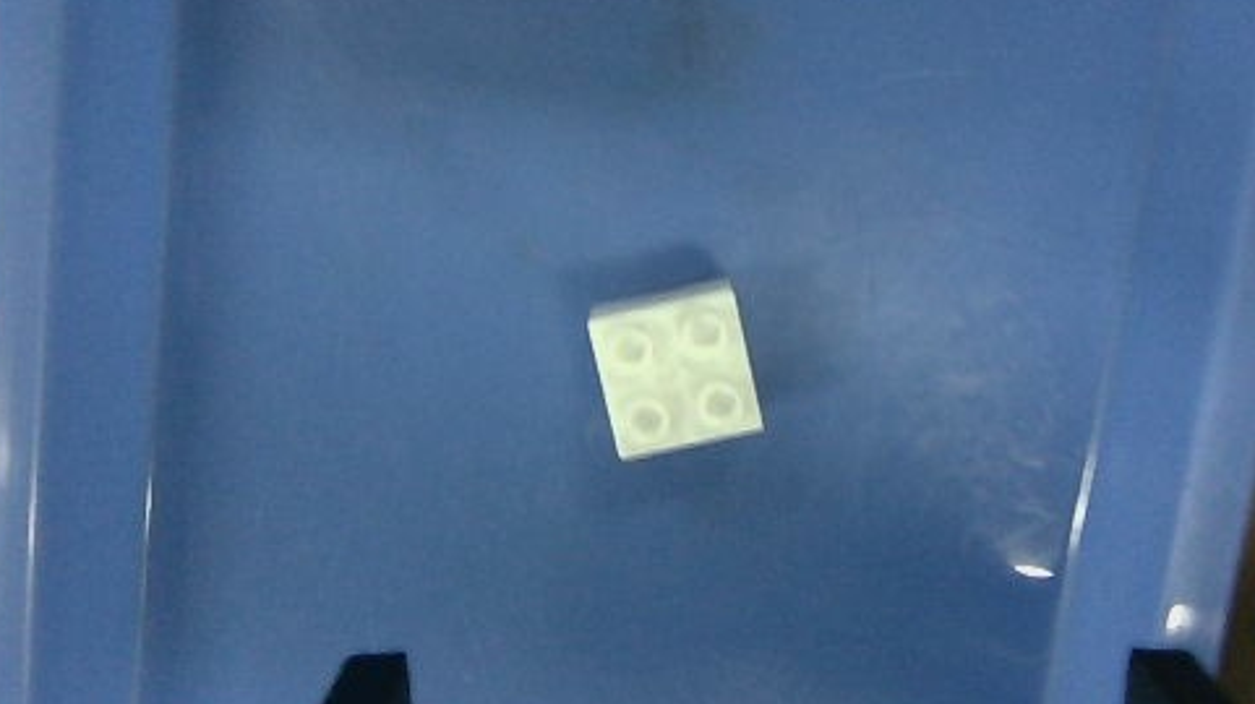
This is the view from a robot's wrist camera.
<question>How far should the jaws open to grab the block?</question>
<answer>1.2 inches</answer>
